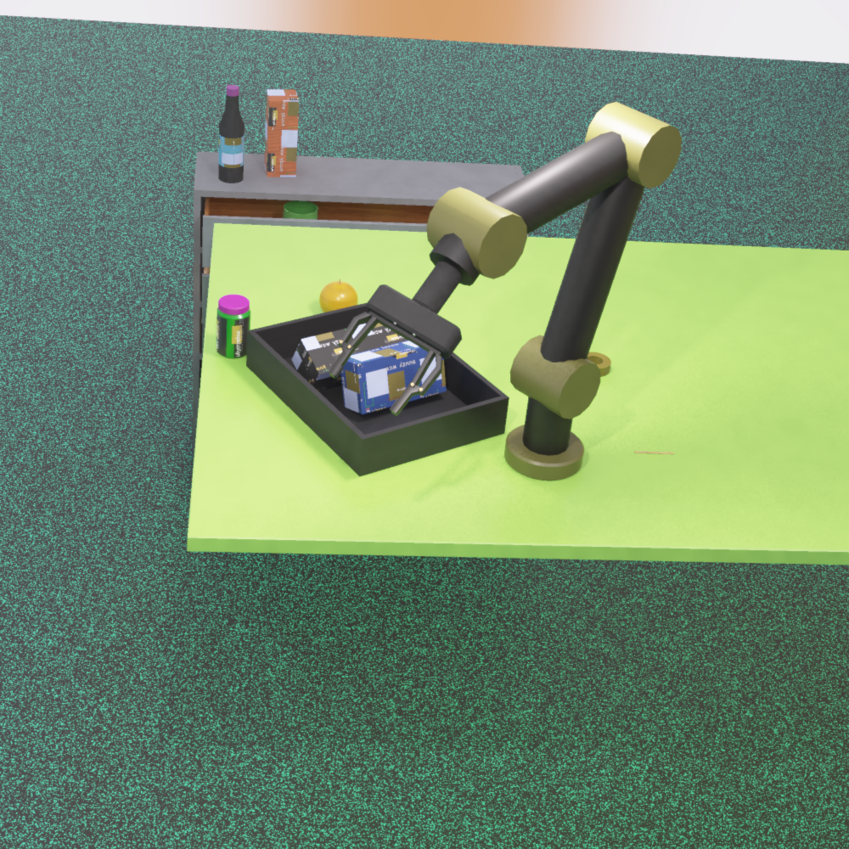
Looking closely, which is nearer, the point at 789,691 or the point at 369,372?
the point at 369,372

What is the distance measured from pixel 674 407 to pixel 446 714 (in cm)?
92.4

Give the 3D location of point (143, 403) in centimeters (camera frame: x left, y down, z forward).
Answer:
(77.6, -5.8, 433.3)

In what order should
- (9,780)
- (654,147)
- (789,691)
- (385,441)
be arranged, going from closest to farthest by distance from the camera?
(654,147)
(385,441)
(9,780)
(789,691)

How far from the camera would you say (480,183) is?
389.5cm

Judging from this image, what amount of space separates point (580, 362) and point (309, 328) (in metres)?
0.590

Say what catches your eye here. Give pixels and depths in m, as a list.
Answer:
- jar [233, 326]: 2.857 m

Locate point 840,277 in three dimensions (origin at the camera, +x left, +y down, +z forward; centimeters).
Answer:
(-90.5, -32.1, 341.1)

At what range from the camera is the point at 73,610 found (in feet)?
11.728

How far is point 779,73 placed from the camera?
7118mm

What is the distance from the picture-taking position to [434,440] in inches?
105.10

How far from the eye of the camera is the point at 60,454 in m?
4.092

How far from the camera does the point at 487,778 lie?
3.238 meters

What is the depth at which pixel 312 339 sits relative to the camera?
2.796m

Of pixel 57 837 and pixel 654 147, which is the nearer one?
pixel 654 147

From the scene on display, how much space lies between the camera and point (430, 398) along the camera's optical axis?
283.6 cm

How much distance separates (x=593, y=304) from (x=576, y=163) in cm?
25.1

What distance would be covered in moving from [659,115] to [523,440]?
4158mm
